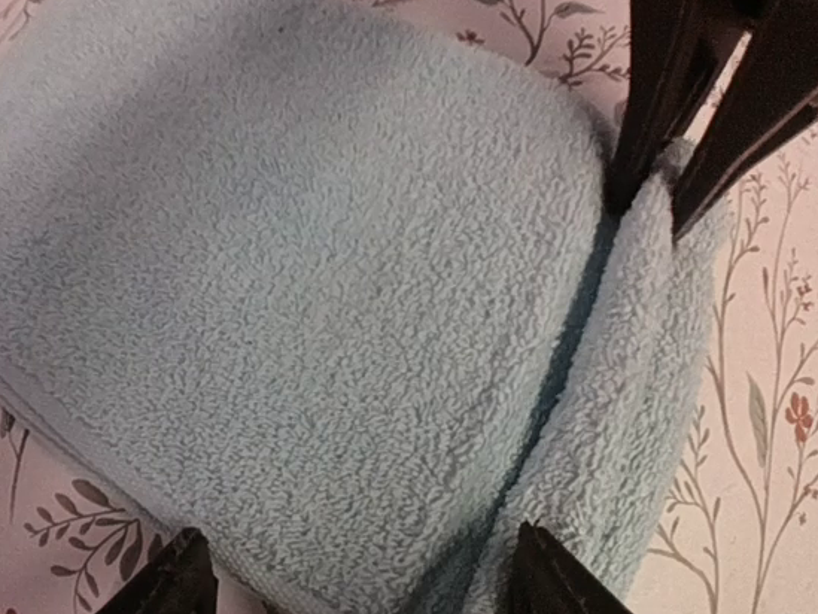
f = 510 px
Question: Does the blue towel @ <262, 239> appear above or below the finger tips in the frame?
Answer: above

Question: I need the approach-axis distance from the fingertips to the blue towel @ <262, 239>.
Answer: about 2.4 inches

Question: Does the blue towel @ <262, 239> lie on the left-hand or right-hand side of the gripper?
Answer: left

